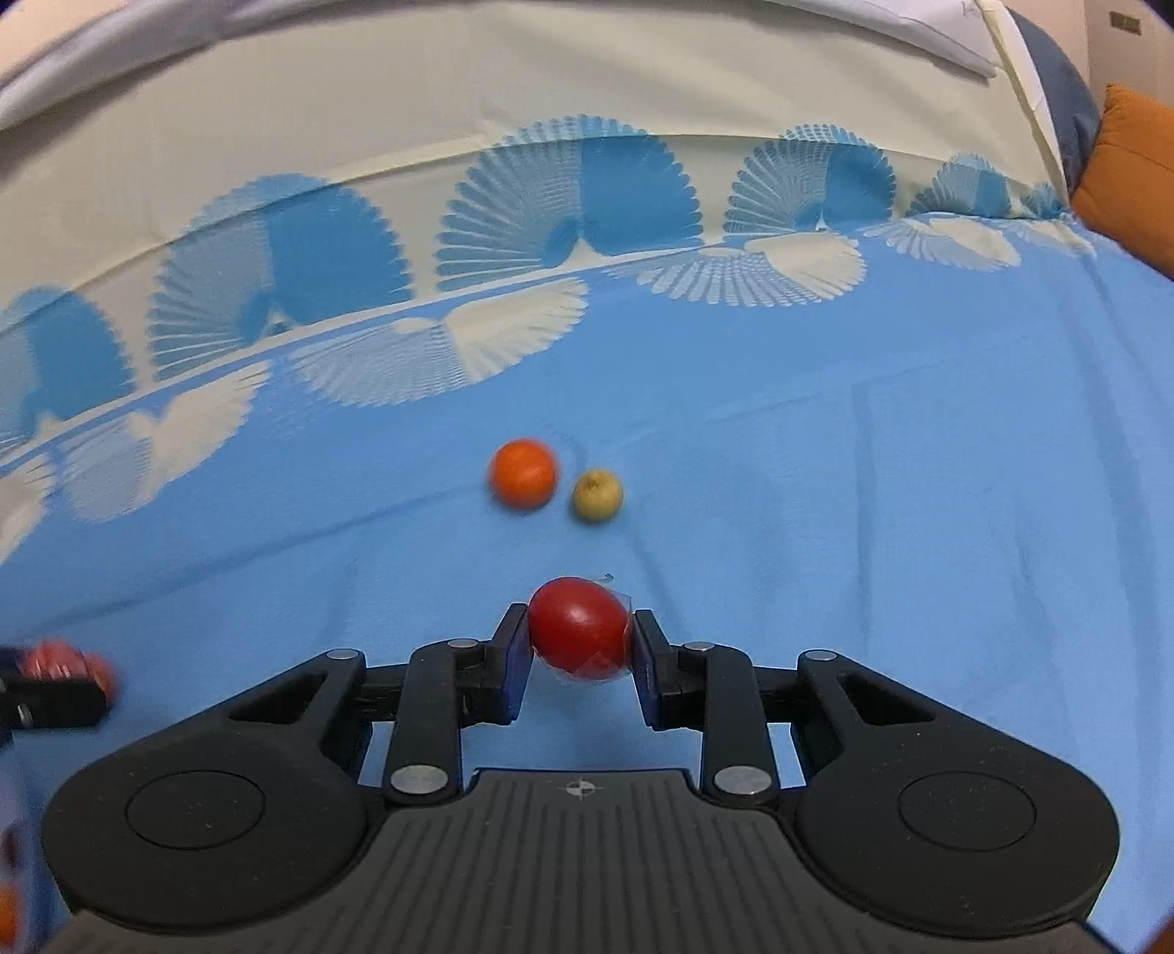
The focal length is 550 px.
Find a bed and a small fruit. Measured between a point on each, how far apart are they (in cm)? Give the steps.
Bed: at (881, 478), depth ≈ 26.6 cm
Small fruit: at (596, 496), depth ≈ 26.5 cm
Gap across the image ≈ 15.5 cm
Depth gap = 26.6 - 26.5 = 0.1 cm
Straight-line distance = √(gap across the image² + depth gap²) = √(15.5² + 0.1²) = 15.5 cm
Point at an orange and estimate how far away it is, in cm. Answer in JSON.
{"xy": [523, 472], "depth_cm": 27.6}
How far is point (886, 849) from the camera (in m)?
0.041
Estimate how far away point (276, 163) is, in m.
0.375
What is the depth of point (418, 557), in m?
0.268
